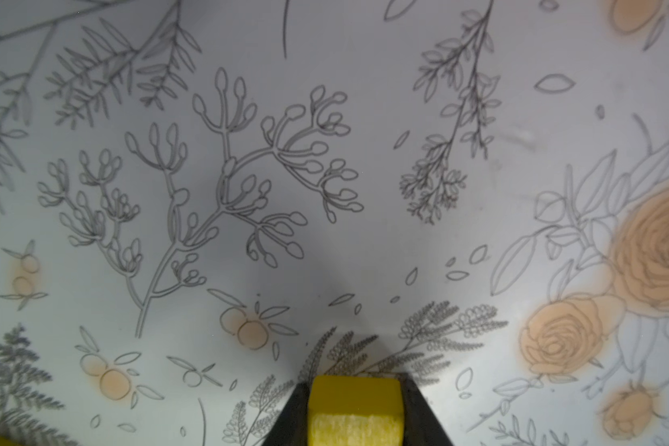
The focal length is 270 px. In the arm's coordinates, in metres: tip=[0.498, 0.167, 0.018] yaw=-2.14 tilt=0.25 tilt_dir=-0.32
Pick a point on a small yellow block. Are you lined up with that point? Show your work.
Small yellow block: at (354, 406)
Where the gripper would land: (353, 397)
Gap right in the image ~ 0.001 m
Gap up in the image ~ 0.006 m (as if seen from straight overhead; perspective puts the point's pixel below the landing spot)
Image right, in the arm's axes = (cos(yaw), sin(yaw)) = (cos(-2.14), sin(-2.14)) = (-0.539, -0.842)
Image up, in the arm's axes = (-sin(yaw), cos(yaw)) = (0.842, -0.539)
Move = gap right * image right + gap up * image up = 0.001 * (-0.539, -0.842) + 0.006 * (0.842, -0.539) = (0.005, -0.004) m
New position = tip + move = (0.498, 0.167) + (0.005, -0.004) = (0.503, 0.163) m
Distance to move = sqrt(0.005**2 + (-0.004)**2) = 0.006 m
Lined up (within 0.02 m)? 0.006 < 0.02, so yes
